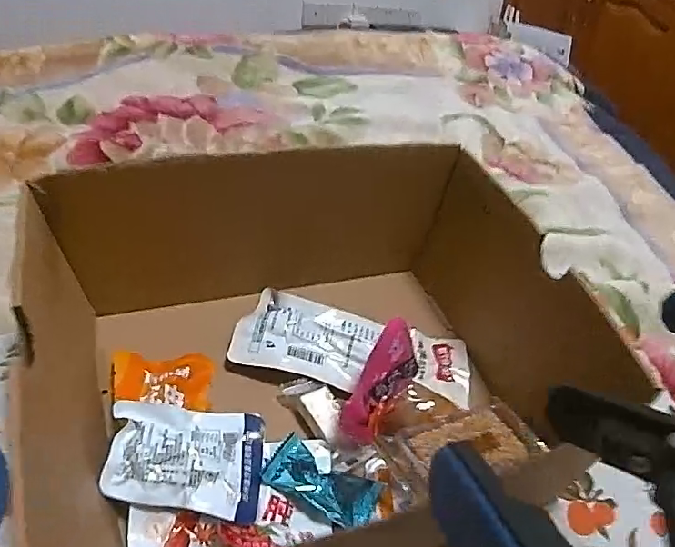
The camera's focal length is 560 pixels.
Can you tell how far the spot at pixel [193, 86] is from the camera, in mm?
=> Roughly 746 mm.
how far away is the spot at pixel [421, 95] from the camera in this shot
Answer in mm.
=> Approximately 833 mm.
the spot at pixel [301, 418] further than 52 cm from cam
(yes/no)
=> No
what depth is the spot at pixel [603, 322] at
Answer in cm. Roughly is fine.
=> 30 cm, roughly.
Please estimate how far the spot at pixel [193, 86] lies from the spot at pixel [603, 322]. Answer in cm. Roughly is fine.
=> It comes to 64 cm.
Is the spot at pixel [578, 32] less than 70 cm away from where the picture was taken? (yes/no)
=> No
